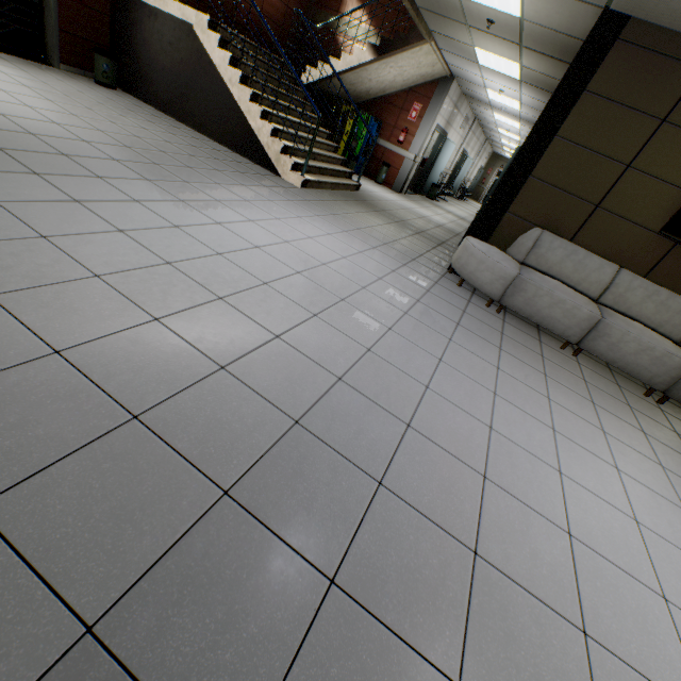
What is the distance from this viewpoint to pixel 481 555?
1514 millimetres

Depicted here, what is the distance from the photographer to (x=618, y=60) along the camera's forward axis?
153 inches

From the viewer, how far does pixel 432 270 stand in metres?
5.06

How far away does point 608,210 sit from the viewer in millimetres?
4367

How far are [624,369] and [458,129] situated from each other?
1231 centimetres

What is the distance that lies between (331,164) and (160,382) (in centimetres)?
738

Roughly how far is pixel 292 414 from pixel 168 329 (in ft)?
2.80

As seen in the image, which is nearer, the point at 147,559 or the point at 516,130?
the point at 147,559

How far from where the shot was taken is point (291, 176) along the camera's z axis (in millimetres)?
6094

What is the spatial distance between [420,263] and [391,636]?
467 cm

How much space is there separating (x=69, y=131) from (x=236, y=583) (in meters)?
5.03

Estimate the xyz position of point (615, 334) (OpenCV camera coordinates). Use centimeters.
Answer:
(326, -7, 404)

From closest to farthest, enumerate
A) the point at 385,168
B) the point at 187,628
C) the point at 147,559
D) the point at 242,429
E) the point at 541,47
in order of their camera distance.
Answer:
the point at 187,628 → the point at 147,559 → the point at 242,429 → the point at 541,47 → the point at 385,168

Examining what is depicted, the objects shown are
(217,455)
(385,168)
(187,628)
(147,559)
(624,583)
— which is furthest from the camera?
(385,168)

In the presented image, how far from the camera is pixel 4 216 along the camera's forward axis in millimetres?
2156

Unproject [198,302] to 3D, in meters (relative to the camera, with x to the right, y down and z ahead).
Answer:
(-0.92, -0.25, 2.21)

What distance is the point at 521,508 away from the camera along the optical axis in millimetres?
1846

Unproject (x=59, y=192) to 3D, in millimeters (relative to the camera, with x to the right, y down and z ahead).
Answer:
(-2207, -1164, 2670)

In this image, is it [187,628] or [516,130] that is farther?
[516,130]

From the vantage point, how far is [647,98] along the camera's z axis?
388cm

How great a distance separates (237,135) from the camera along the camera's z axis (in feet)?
20.9

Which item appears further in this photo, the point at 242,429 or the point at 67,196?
the point at 67,196

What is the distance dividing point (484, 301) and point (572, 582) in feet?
12.3
